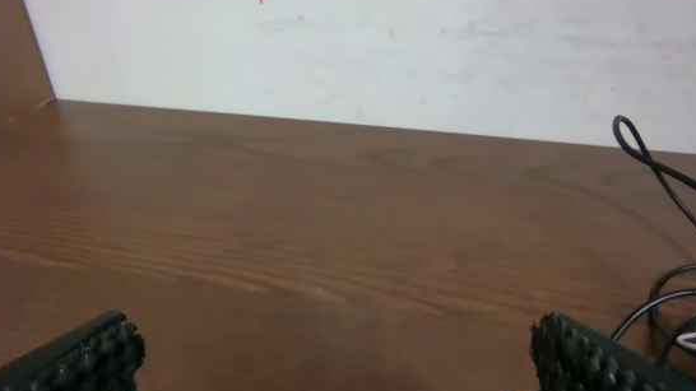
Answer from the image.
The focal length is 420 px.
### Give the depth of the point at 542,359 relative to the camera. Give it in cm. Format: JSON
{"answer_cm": 9.4}

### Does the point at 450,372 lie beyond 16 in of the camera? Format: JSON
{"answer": false}

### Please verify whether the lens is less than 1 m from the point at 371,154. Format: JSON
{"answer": true}

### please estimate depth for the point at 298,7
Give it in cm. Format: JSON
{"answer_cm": 53.5}

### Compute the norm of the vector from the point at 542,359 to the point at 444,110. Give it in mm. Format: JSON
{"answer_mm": 528}

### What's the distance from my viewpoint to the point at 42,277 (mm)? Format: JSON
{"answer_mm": 328}

